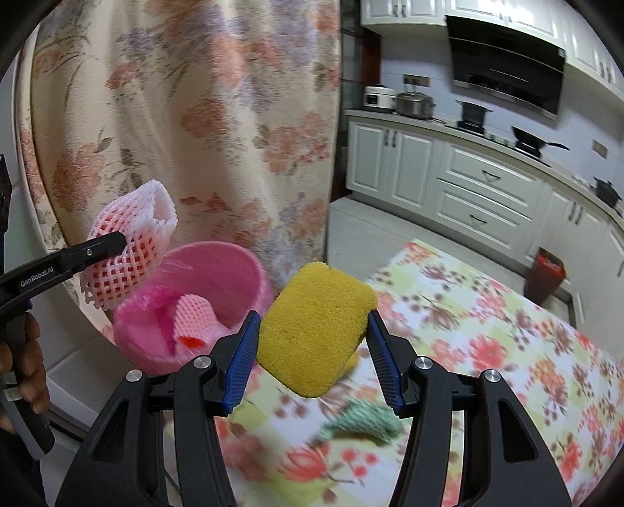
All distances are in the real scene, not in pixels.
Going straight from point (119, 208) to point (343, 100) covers 216.0 centimetres.
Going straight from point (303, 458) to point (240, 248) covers 31.3 centimetres.
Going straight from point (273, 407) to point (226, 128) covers 41.1 centimetres.
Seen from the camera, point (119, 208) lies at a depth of 15.6 centimetres.
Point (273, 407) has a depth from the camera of 24.8 centimetres.
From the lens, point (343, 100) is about 179.0 centimetres away.
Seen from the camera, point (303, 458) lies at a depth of 19.6 centimetres.
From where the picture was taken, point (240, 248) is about 37.3 centimetres away.
